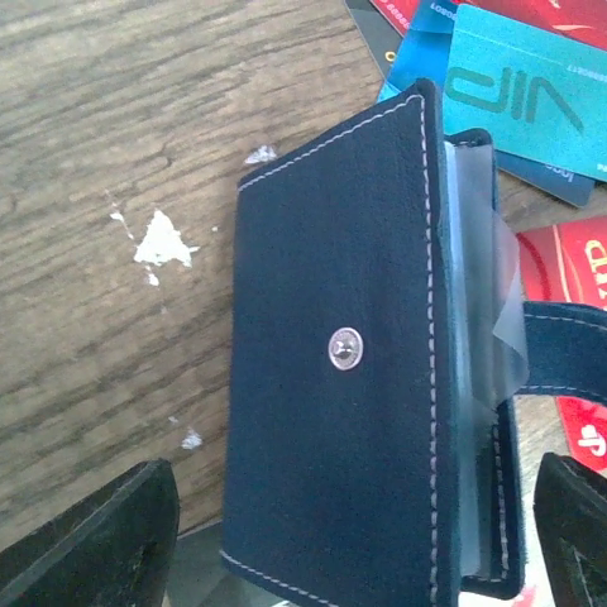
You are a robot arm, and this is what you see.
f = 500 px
With sorted(objs, key=lambda o: -o.x), would the teal plastic card located at column 540, row 95 appear before or after a detection at the image's centre column?
A) before
B) after

A) before

Zoomed in at the top of this image and scrolling down, which of the red plastic card located at column 583, row 271 or the teal plastic card located at column 540, row 95 comes into view first?
A) the red plastic card
B) the teal plastic card

B) the teal plastic card

